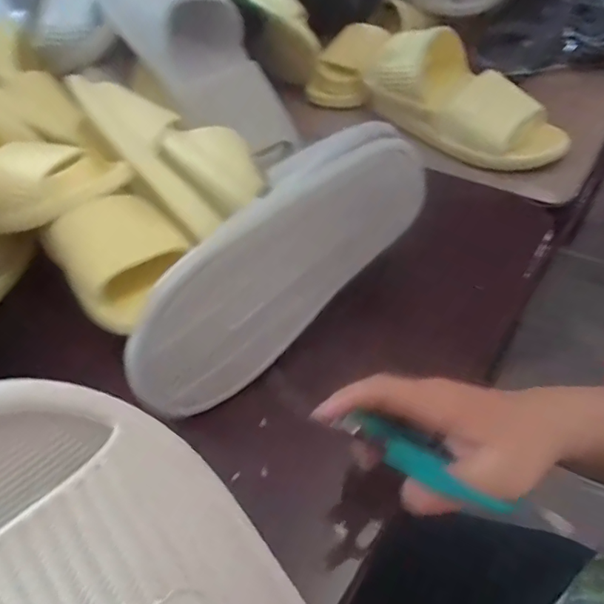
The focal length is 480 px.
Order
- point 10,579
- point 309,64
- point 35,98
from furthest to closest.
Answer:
1. point 309,64
2. point 35,98
3. point 10,579

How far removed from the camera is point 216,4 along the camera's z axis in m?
0.474

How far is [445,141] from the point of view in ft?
1.863

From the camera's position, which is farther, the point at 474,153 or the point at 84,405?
the point at 474,153

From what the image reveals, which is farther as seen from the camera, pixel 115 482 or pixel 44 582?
pixel 115 482

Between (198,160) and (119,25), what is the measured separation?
208 mm

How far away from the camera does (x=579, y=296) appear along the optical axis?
126.5 cm

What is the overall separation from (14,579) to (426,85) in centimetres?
57.9

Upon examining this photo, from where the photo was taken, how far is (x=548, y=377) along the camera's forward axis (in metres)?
1.241

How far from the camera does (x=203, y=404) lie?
0.368 m

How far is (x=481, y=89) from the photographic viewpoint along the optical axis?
53.7 cm

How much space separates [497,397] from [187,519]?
0.181 m

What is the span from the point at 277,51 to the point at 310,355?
1.440ft

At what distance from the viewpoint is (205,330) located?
34.8 cm

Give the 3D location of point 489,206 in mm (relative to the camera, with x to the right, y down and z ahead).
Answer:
(212, -108, 540)

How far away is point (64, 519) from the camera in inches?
6.41

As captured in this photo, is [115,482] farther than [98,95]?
No

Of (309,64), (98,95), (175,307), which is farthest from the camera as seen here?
(309,64)

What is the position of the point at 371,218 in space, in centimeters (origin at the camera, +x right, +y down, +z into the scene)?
(5.7, -6.9, 39.4)

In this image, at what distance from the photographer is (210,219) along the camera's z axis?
0.422 m

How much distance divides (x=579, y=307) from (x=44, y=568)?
135.4 cm

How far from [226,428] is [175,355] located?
8.3 cm

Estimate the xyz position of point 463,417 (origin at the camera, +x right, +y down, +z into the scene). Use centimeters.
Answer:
(8.8, 6.3, 26.0)
